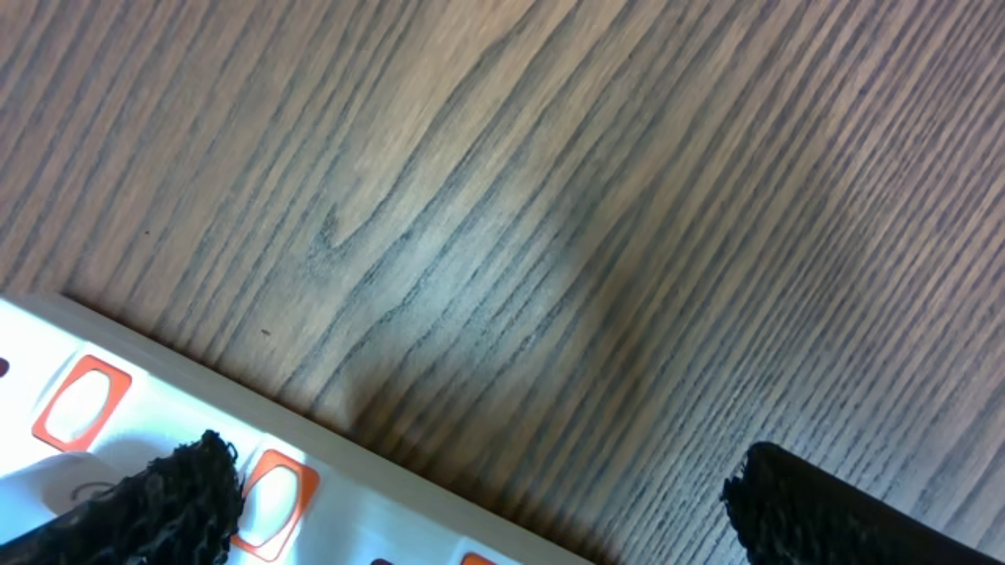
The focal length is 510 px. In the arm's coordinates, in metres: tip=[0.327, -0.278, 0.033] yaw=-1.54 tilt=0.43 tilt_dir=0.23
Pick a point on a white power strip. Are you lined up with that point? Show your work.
White power strip: pixel (105, 397)
Where the gripper would land: (511, 410)
Error right in the image ≈ -0.098 m
Error up in the image ≈ 0.006 m
Image right, in the arm's axes = (cos(yaw), sin(yaw)) = (cos(-1.54), sin(-1.54)) = (0.031, -1.000)
Image up, in the arm's axes = (-sin(yaw), cos(yaw)) = (1.000, 0.031)
Move = error right × image right + error up × image up = -0.098 × (0.031, -1.000) + 0.006 × (1.000, 0.031) = (0.003, 0.098) m
Goal = tip + move = (0.327, -0.278) + (0.003, 0.098) = (0.330, -0.180) m
Length of the move = √(0.003² + 0.098²) = 0.098 m
Lined up (within 0.02 m)? 0.098 ≥ 0.02, so no
